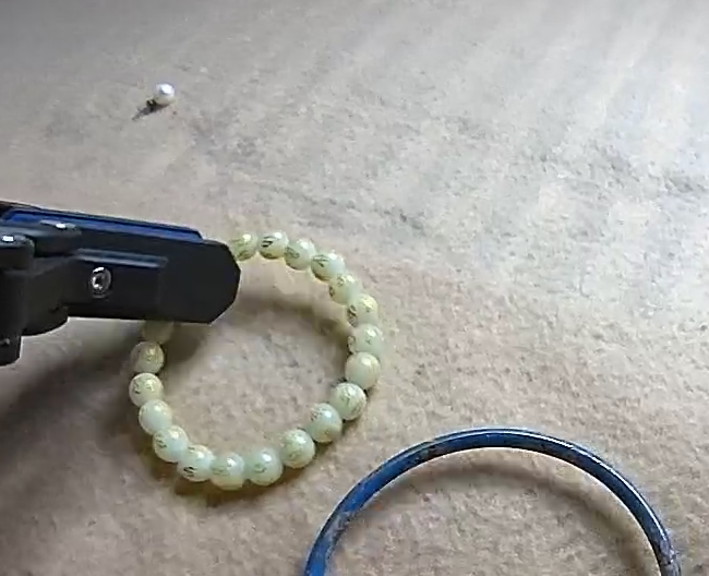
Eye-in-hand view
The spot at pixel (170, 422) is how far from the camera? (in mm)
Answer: 144
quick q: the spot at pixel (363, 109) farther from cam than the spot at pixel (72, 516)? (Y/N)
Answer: Y.
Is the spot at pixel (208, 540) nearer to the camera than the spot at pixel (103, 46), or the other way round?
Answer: spot at pixel (208, 540)
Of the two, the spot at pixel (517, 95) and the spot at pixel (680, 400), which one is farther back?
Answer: spot at pixel (517, 95)
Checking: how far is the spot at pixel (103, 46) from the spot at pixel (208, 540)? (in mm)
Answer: 253
